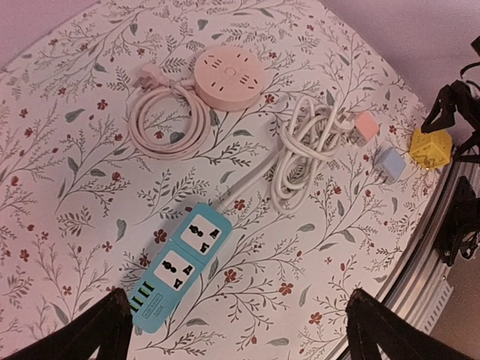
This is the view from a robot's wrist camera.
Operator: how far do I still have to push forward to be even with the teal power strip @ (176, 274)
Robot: Still 4.9 inches.
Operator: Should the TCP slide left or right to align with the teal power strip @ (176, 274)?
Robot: Left!
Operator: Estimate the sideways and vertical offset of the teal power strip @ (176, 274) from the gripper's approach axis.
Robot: The gripper should go 2.6 inches to the left and 4.5 inches down.
